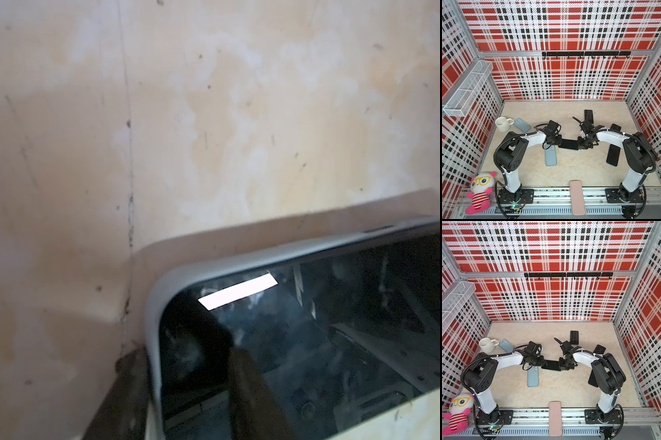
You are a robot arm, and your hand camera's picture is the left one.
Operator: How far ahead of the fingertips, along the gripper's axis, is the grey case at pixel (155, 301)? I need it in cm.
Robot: Approx. 0.8 cm
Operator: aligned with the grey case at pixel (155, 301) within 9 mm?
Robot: No
